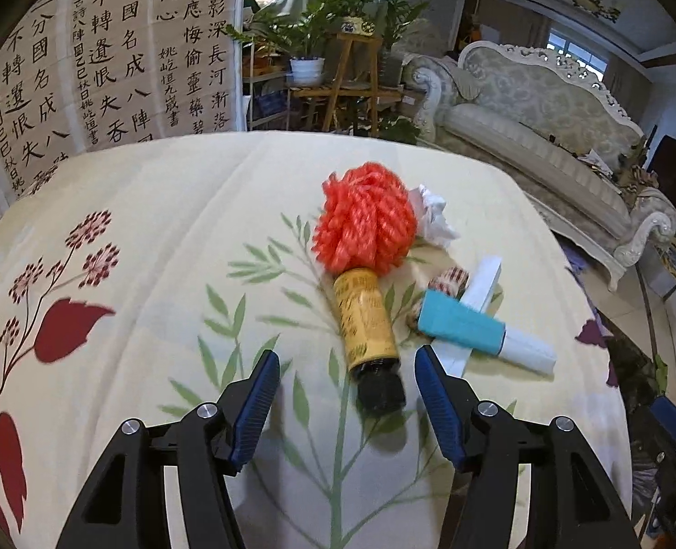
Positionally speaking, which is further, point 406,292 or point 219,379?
point 406,292

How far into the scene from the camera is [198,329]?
13.4cm

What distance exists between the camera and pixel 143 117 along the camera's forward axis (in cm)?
65.2

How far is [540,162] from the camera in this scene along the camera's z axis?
1.11m

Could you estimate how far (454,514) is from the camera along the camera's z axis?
82mm

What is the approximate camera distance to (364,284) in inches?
5.41

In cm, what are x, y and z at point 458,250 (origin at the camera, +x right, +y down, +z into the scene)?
(8.9, -1.8, 19.3)

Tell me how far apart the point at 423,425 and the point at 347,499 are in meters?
0.05

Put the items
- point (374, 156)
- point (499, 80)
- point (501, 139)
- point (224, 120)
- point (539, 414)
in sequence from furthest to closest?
point (499, 80) > point (501, 139) > point (224, 120) > point (374, 156) > point (539, 414)

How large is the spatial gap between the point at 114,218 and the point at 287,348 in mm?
206

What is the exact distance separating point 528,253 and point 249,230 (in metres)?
0.23

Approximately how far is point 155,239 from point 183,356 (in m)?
0.10

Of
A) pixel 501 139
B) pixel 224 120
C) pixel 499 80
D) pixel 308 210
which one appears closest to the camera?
pixel 308 210

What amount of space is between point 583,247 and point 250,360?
5.890ft

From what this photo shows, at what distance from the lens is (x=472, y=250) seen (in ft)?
0.64

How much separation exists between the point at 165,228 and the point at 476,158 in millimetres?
1632

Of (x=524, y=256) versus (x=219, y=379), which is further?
(x=524, y=256)

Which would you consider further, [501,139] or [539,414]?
[501,139]

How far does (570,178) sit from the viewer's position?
3.355ft

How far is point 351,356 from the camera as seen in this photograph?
119 mm

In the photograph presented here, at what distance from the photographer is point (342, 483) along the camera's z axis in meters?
0.09

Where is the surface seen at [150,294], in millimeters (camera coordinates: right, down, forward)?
(-116, 11, 145)

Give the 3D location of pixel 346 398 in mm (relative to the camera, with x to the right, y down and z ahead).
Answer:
(4, 57, 120)
